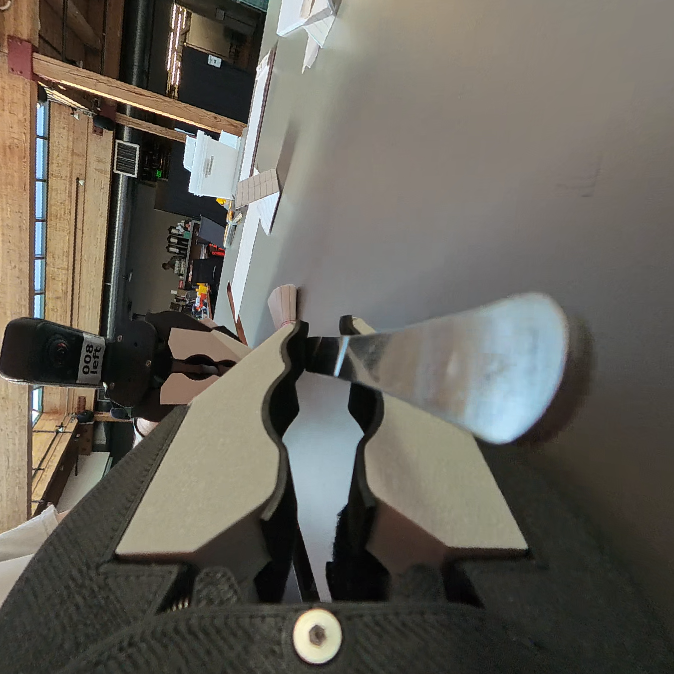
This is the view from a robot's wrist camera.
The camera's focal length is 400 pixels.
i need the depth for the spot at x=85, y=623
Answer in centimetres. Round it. 5 centimetres
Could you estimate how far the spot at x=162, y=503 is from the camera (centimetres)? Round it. 7 centimetres
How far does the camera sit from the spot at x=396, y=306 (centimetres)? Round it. 16 centimetres
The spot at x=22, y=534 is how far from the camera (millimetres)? 408 millimetres
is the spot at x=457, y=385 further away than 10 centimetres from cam no
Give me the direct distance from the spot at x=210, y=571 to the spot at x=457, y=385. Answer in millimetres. 47 millimetres
